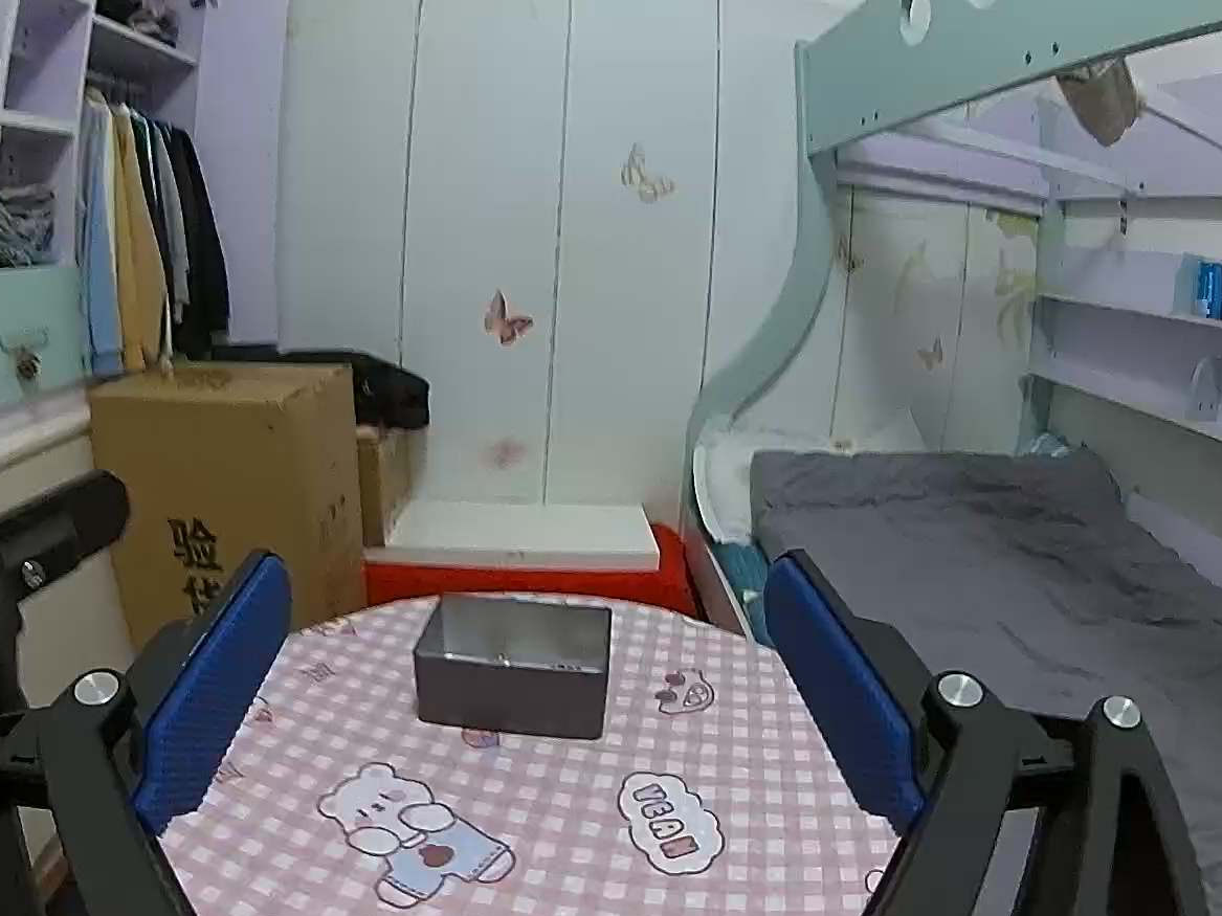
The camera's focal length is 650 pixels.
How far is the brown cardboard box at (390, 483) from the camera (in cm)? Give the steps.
Physical size ≈ 24.3 cm
Opposite edges: (390, 429), (390, 531)
Apparent size = 531 − 429 = 102 px
Depth = focal length × physical size ÷ apparent size = 650 × 24.3 ÷ 102 = 154.9 cm
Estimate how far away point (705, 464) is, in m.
1.59
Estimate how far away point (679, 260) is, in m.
1.60
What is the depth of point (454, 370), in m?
1.68
